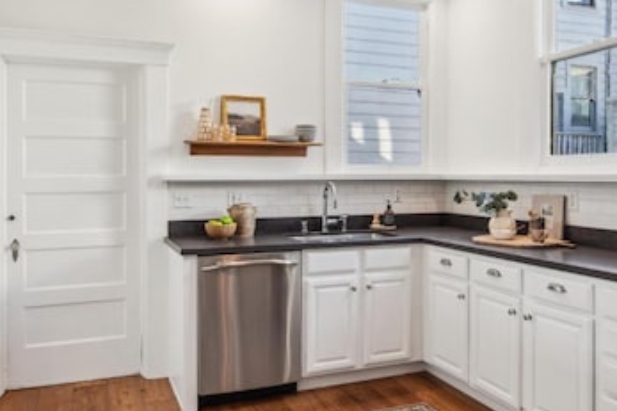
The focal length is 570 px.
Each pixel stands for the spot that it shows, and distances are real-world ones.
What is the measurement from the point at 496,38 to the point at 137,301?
318 cm

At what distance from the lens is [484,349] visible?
340 cm

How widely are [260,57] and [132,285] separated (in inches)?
73.0

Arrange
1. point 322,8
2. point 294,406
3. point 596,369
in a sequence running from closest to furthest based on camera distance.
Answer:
point 596,369 < point 294,406 < point 322,8

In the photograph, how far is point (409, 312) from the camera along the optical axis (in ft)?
12.9

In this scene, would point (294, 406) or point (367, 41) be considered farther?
point (367, 41)

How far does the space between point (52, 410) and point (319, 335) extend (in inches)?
64.2

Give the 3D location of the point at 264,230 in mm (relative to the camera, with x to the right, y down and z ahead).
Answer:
(-327, 172, 4192)

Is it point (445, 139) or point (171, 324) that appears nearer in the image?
point (171, 324)

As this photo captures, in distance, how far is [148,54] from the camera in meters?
3.74

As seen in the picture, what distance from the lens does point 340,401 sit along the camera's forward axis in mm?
3606

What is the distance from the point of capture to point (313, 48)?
14.0ft

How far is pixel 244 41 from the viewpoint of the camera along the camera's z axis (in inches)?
161

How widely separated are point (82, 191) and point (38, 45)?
38.4 inches

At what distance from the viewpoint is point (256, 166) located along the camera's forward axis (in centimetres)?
414

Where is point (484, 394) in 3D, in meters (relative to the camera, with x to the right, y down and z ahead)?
(1.03, 1.09, 3.48)

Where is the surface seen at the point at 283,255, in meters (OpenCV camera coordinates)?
(-0.16, 0.30, 3.56)

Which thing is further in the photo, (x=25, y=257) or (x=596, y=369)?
(x=25, y=257)

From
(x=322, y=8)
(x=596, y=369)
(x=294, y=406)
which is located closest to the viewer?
(x=596, y=369)

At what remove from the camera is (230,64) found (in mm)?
4046

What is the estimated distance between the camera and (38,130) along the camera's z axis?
3.65m

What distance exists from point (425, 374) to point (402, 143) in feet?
5.77

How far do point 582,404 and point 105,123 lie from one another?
3210 mm
